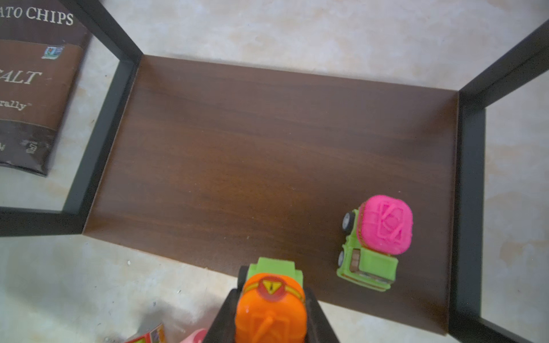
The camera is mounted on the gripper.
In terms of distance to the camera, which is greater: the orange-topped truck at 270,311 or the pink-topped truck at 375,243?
the pink-topped truck
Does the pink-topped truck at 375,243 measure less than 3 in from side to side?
yes
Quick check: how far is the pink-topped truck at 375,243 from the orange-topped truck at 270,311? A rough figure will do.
7 cm
